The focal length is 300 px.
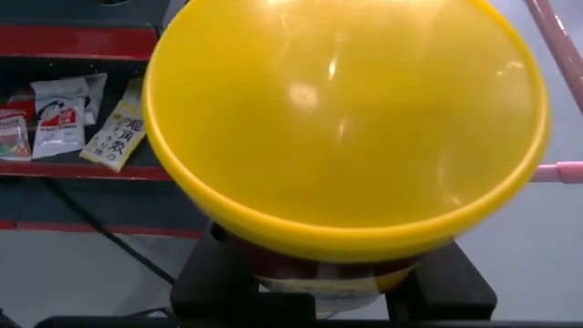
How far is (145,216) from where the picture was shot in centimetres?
111.1

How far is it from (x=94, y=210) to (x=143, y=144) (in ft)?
1.750

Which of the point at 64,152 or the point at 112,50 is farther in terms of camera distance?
the point at 64,152

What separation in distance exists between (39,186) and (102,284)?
1.525 ft

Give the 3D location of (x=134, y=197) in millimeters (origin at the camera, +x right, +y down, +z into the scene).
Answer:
(-588, 129, 1142)

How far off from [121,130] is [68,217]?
575mm

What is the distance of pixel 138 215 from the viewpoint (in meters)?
1.113

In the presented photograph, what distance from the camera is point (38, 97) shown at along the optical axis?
81.7 cm

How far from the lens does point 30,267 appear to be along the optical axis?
43.90 inches

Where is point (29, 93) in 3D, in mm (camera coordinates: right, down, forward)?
(-728, -197, 843)

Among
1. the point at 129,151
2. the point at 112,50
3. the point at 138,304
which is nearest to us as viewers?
the point at 112,50

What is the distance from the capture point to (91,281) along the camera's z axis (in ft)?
3.597

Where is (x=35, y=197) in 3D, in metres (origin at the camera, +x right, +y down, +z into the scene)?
(-0.970, 0.130, 1.149)

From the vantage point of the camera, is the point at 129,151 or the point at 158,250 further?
the point at 158,250

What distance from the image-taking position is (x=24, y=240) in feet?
3.771

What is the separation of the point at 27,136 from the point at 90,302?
635mm

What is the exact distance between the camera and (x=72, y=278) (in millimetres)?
1102

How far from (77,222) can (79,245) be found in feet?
0.326

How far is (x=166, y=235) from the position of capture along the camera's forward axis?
1.133 m

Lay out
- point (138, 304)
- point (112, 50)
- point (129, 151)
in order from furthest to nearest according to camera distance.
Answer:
point (138, 304) > point (129, 151) > point (112, 50)

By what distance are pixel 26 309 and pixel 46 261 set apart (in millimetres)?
160

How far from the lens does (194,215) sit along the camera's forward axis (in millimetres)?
1099

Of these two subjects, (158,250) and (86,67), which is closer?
(86,67)
